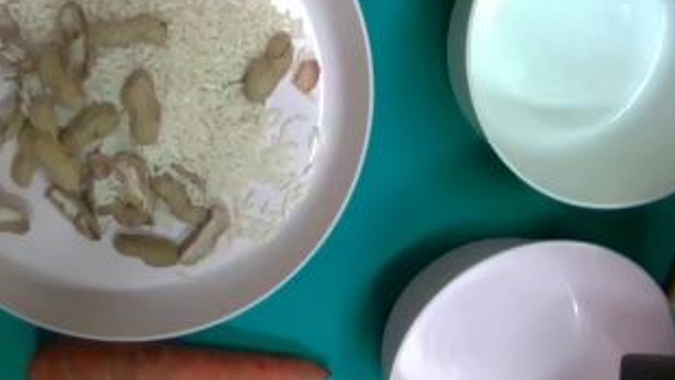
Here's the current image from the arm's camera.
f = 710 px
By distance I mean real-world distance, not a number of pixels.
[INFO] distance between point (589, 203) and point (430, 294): 7 cm
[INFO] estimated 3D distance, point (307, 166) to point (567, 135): 11 cm
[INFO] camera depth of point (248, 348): 31 cm
